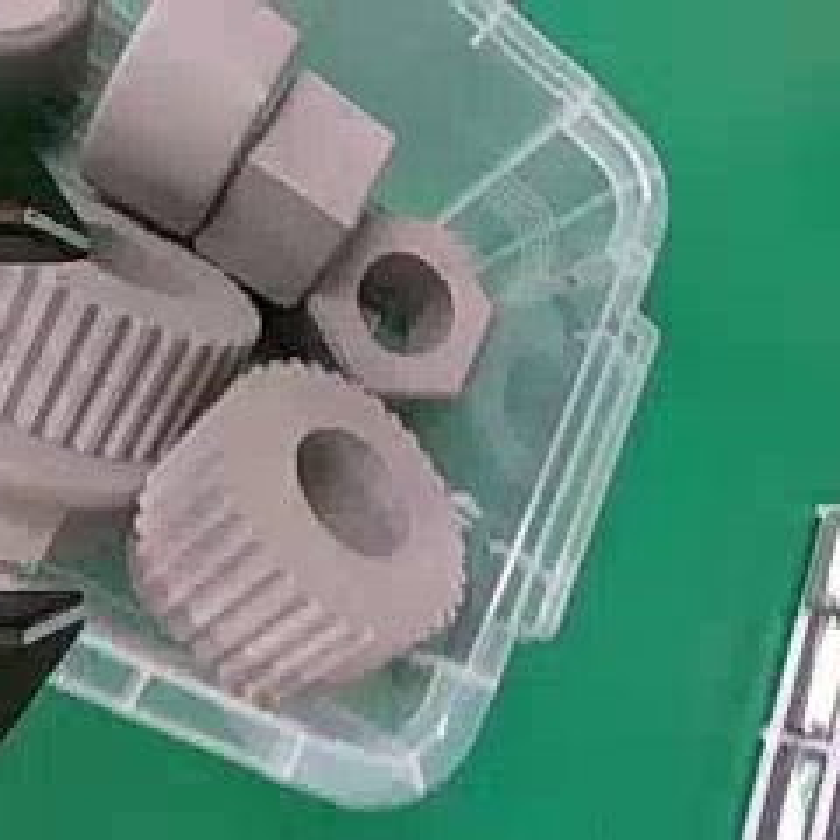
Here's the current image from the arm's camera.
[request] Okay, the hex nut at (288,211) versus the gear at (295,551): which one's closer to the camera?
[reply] gear
